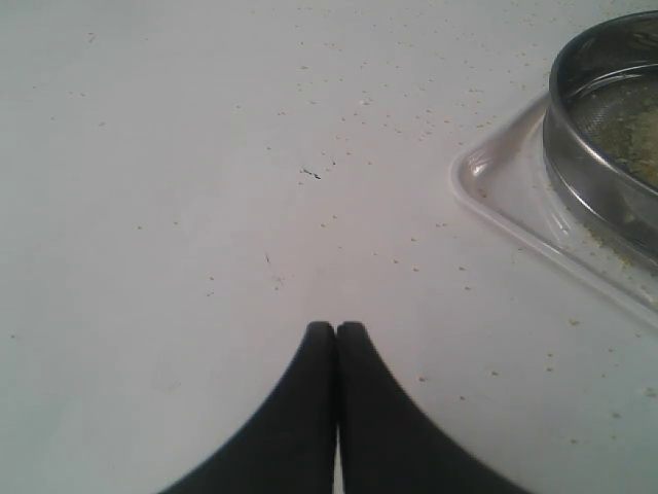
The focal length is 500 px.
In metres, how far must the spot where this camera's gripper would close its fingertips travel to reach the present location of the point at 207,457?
0.118

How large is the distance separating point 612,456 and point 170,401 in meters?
0.183

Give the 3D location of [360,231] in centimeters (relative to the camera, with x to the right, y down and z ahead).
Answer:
(1.9, 0.4, 28.5)

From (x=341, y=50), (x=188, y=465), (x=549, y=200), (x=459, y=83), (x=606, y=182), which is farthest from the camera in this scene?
(x=341, y=50)

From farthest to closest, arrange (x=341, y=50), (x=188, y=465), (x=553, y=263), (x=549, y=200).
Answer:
1. (x=341, y=50)
2. (x=549, y=200)
3. (x=553, y=263)
4. (x=188, y=465)

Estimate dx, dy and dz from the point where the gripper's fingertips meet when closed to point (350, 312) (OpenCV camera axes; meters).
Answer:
(0.010, 0.012, 0.130)

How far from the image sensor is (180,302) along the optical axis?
25.6 centimetres

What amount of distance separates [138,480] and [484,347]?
0.158 metres

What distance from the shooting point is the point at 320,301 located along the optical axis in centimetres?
25.5

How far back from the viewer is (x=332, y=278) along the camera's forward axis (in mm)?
264

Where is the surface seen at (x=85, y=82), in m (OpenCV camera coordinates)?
(-0.186, -0.109, 0.394)

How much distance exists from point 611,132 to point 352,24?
229mm

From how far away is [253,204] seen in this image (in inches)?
11.85

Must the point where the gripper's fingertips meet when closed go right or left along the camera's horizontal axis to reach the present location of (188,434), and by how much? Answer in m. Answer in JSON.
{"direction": "left", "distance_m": 0.059}

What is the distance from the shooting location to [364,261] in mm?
270

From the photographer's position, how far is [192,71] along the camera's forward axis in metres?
0.401

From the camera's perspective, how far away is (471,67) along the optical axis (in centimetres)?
39.0

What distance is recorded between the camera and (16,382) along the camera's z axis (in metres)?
0.230

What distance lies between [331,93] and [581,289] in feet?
0.706

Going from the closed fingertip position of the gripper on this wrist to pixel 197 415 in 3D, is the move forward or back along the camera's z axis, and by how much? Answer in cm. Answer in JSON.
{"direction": "forward", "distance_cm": 9.8}

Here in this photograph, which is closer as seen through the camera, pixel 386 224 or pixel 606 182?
pixel 606 182

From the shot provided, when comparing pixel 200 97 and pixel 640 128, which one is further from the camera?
pixel 200 97

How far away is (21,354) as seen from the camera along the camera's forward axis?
0.783 feet

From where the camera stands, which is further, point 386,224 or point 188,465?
point 386,224

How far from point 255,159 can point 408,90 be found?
5.06 inches

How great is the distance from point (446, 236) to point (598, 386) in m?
0.101

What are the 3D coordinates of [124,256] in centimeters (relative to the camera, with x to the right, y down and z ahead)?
(-11.0, 1.8, 27.6)
